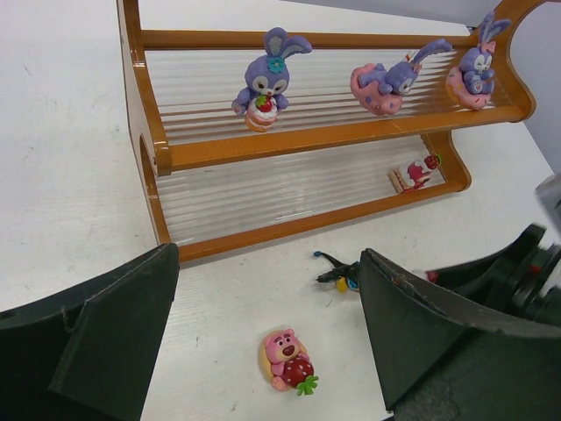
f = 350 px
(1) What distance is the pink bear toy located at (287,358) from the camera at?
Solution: approx. 355 millimeters
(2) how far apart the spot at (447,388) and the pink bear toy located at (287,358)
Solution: approx. 307 millimeters
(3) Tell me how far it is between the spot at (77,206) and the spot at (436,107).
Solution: approx. 430 millimeters
